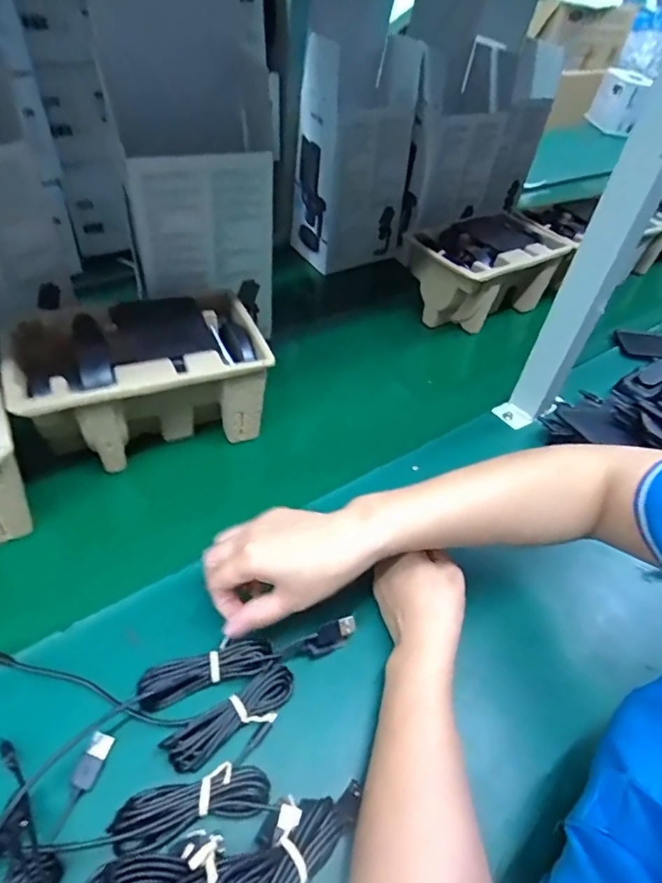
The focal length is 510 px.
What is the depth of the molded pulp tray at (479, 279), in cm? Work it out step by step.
Edge pixels: (418, 288), (575, 246)
True span ~ 24.4 cm
Apparent span = sqrt((575 - 418)**2 + (288 - 246)**2) = 163 px
Depth = focal length * true span / apparent span = 510 * 24.4 / 163 = 76.3 cm
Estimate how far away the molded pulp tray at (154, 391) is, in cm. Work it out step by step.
Edge pixels: (3, 392), (275, 364)
True span ~ 27.5 cm
Apparent span = sqrt((275 - 3)**2 + (392 - 364)**2) = 273 px
Depth = focal length * true span / apparent span = 510 * 27.5 / 273 = 51.4 cm
